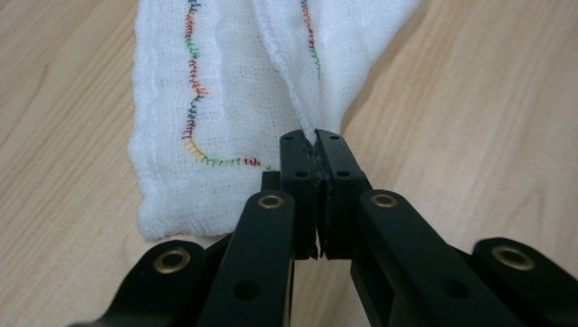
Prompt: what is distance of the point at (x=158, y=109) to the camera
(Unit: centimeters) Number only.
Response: 12.9

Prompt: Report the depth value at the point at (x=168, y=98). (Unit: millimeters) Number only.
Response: 132

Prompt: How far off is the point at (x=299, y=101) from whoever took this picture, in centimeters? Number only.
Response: 11.2

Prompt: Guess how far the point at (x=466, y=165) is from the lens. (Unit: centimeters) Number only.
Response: 12.0

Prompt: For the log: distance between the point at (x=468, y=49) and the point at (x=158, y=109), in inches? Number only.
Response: 5.7

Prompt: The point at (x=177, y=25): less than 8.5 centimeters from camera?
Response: Nope

